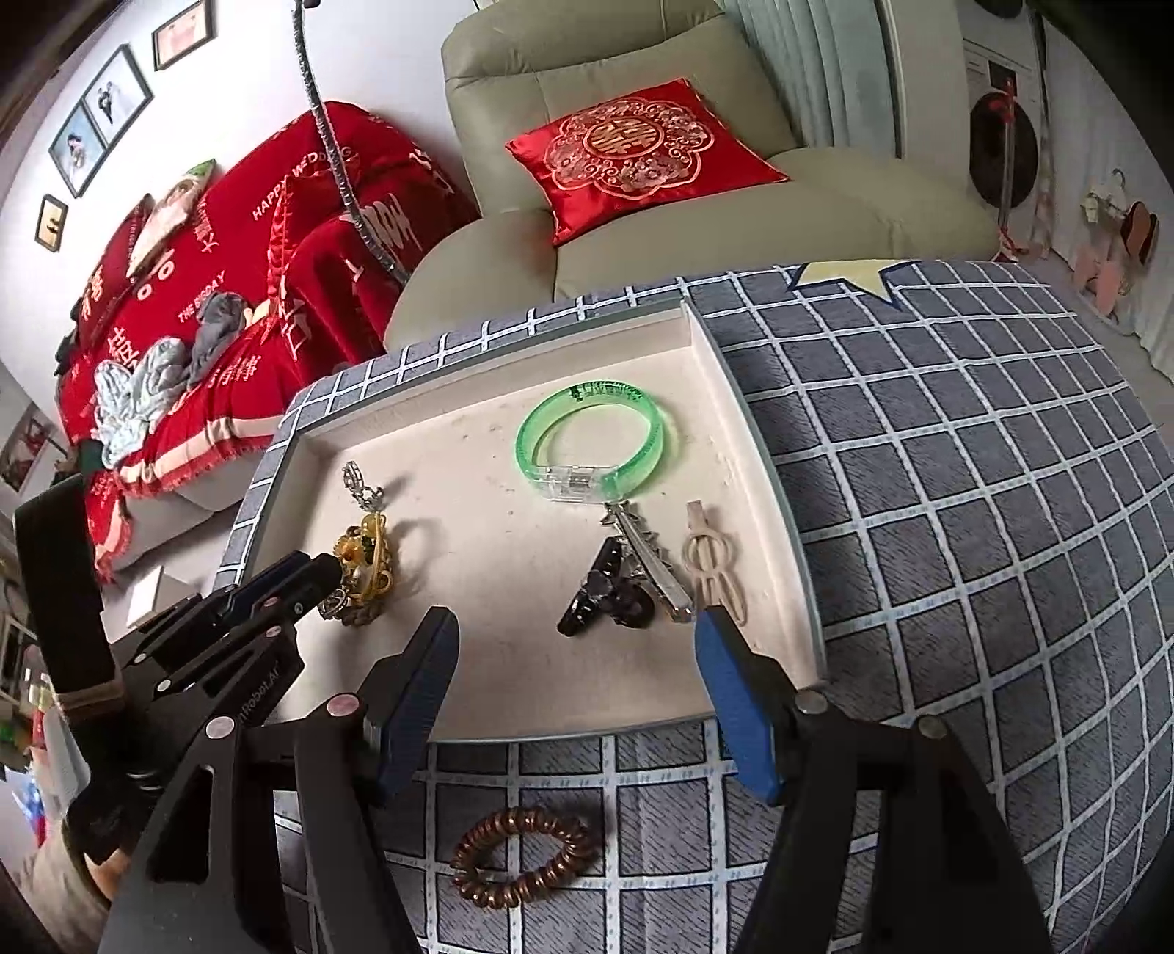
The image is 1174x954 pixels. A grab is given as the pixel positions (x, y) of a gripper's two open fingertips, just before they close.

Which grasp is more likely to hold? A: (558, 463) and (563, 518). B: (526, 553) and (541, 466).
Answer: A

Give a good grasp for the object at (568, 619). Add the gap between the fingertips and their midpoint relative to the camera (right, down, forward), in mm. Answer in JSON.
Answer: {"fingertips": [[575, 550], [584, 462]], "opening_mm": 50, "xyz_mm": [3, 1, 212]}

